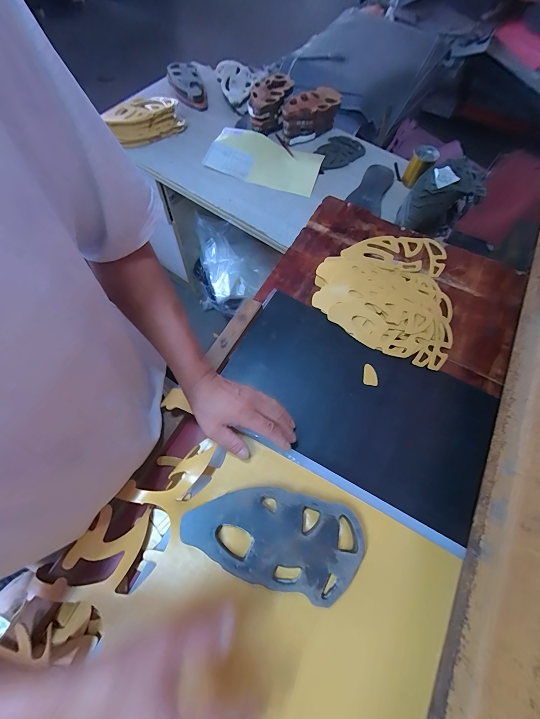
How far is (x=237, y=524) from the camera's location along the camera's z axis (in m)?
0.39

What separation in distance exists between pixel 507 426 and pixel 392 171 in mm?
891

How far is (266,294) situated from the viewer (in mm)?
602

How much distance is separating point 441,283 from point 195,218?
0.98 metres

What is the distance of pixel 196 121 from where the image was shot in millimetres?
1079

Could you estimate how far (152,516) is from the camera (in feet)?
1.40

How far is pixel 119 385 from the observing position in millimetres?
346

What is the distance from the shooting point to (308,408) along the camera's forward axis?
51.6 centimetres

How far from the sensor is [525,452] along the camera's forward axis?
376 millimetres

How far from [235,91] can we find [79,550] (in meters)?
1.41

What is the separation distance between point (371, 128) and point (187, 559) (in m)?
1.79

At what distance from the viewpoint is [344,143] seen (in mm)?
1029

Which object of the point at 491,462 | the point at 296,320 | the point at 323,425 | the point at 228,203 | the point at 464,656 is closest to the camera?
the point at 464,656

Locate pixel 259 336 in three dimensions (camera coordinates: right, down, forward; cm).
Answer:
(-2.0, -4.4, 56.2)

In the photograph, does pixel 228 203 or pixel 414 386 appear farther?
pixel 228 203

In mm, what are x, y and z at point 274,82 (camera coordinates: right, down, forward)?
(17, -963, 1035)

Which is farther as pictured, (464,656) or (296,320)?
(296,320)

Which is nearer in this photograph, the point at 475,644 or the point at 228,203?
the point at 475,644

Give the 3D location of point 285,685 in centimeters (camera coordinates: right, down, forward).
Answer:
(1.7, 34.9, 31.9)

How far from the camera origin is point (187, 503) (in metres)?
0.41

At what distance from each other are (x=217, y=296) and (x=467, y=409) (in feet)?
3.38

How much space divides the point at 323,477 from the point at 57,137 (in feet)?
1.54

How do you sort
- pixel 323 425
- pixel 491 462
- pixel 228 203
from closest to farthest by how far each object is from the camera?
pixel 491 462 < pixel 323 425 < pixel 228 203
